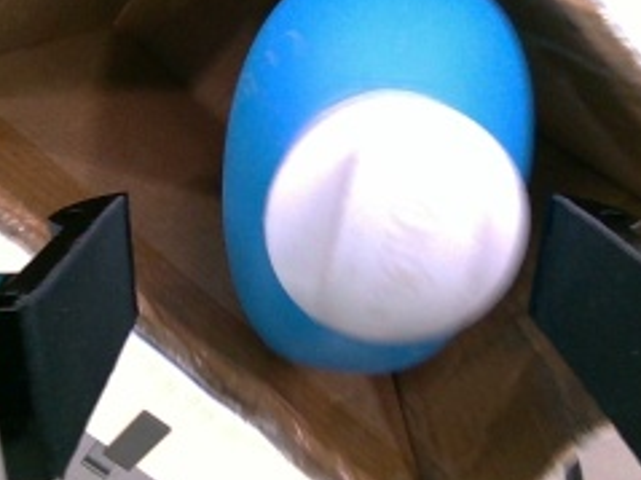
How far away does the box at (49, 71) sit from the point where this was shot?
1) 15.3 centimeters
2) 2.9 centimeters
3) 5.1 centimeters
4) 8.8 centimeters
1)
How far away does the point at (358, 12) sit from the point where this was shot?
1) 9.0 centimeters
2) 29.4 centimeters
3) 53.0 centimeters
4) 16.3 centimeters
1)
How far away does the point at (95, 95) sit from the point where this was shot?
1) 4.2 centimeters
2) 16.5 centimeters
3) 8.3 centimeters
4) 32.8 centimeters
2)
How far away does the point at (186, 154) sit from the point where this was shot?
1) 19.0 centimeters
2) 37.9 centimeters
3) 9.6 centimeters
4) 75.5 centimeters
1)
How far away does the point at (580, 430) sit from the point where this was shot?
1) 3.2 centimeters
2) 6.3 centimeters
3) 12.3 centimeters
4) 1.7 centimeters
3)
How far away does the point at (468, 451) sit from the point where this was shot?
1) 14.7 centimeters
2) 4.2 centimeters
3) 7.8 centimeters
1)
